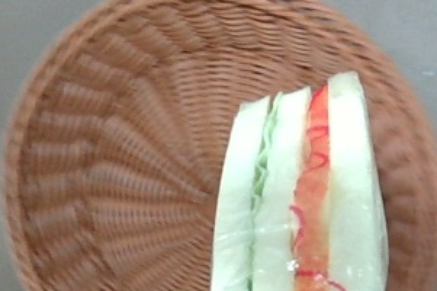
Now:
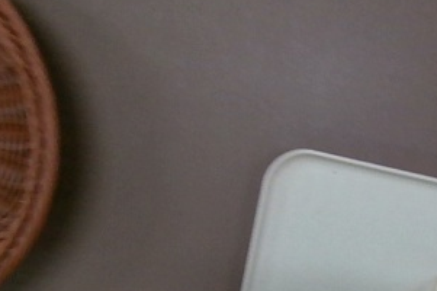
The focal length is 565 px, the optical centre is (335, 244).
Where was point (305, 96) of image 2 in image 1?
out of view
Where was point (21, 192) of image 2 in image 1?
hidden
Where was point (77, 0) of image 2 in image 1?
out of view
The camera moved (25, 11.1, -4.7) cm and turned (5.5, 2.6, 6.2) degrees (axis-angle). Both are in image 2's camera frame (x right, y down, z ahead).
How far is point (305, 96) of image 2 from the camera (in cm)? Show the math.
Same point in image 1: out of view, so can't triangulate
Estimated depth: about 44.7 cm
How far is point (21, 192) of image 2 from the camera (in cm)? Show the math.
Same point in image 1: hidden, so can't triangulate
Estimated depth: about 44.8 cm
